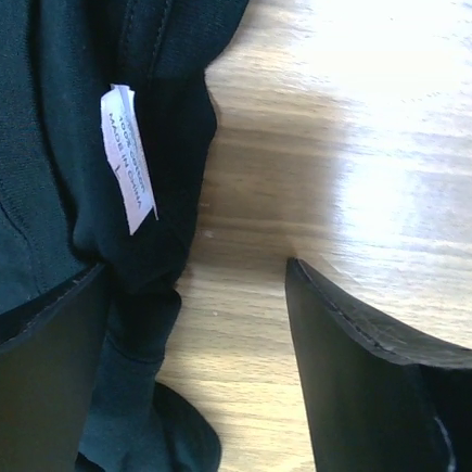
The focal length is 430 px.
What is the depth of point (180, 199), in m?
0.138
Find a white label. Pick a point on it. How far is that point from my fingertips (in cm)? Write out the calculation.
Where the fingertips would meet: pixel (196, 270), depth ≈ 14.9 cm
White label: pixel (128, 157), depth ≈ 12.6 cm
Forward = object depth − fingertip depth = 12.6 − 14.9 = -2.3 cm
Right of the fingertips ≈ -1.9 cm
Down from the fingertips ≈ -3.6 cm
Straight-line distance = √(forward² + right² + down²) = √((-2.3)² + (-1.9)² + (-3.6)²) = 4.7 cm
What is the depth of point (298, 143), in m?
0.132
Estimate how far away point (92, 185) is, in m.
0.130
